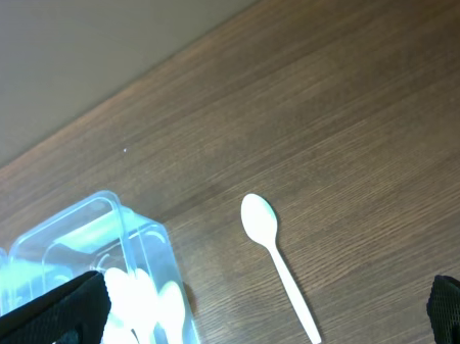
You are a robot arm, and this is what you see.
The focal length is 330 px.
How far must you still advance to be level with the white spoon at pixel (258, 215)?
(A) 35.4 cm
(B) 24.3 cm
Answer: B
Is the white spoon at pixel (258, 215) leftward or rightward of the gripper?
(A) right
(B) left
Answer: B
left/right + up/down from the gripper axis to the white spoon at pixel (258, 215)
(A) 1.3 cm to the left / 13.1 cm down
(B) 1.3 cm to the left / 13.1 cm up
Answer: A
